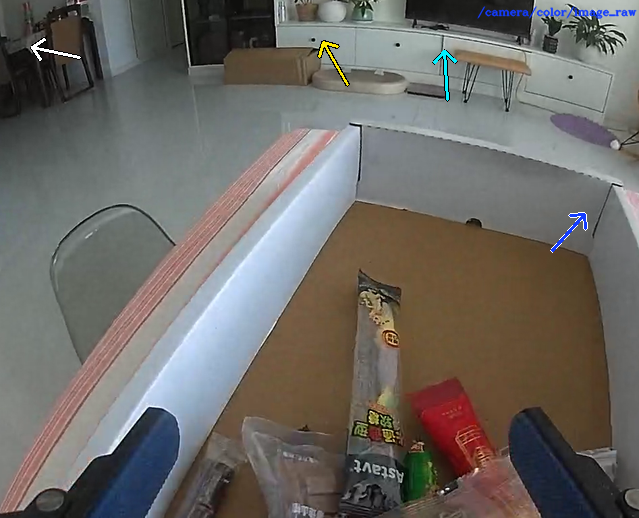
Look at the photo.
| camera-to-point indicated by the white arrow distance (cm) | 265.5 |
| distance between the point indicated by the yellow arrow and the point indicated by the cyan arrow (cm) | 83.3 |
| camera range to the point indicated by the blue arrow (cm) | 38.1 |
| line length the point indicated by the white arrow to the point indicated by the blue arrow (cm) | 406.1 |
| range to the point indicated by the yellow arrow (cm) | 266.0 |
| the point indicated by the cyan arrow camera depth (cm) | 241.7 |
